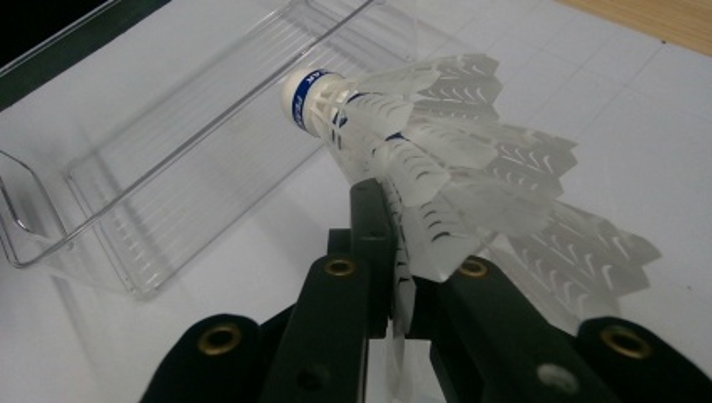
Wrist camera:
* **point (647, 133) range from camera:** 21.6 cm
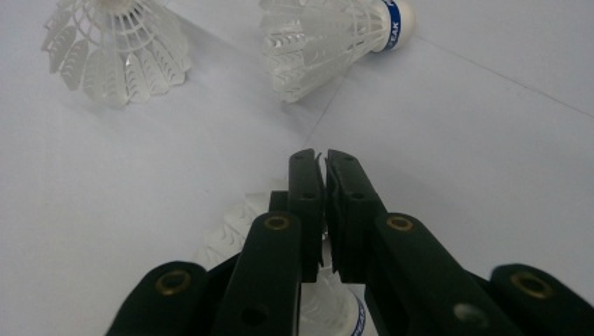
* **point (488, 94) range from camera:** 16.7 cm
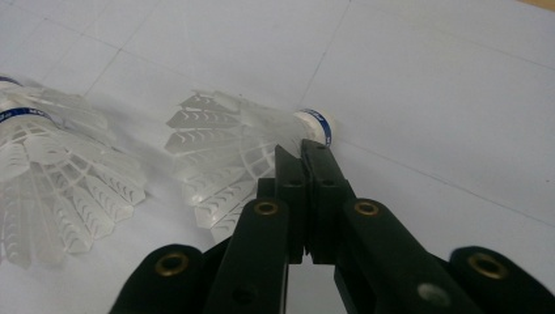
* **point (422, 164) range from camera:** 15.6 cm
